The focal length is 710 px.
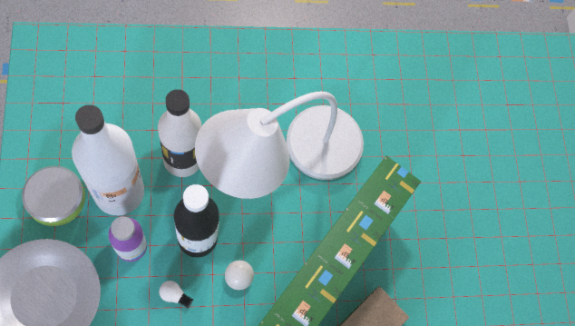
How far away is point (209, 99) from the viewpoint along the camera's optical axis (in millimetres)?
1155

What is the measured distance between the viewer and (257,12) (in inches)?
84.72

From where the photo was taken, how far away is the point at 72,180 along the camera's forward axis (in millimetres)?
1053

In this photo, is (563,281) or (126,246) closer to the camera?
(126,246)

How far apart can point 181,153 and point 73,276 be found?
242mm

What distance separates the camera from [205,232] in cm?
93.7

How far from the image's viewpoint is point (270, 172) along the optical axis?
92.2 centimetres

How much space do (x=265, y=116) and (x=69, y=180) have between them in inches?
13.79

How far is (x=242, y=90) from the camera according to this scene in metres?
1.166

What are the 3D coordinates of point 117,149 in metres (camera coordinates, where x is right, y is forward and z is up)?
(-0.211, 0.885, 0.017)

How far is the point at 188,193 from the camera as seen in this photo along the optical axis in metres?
0.863

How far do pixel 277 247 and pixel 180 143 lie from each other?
23.4cm

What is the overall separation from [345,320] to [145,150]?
15.86 inches

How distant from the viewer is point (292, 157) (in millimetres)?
1124

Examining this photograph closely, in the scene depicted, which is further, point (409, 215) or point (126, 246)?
point (409, 215)

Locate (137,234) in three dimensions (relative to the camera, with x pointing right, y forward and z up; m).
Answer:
(-0.205, 0.976, -0.098)

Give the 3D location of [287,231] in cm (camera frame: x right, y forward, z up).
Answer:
(0.1, 110.0, -10.5)

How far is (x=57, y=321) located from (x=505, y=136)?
767 millimetres

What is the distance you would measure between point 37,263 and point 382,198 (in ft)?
1.668

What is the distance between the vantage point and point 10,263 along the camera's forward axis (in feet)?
3.363
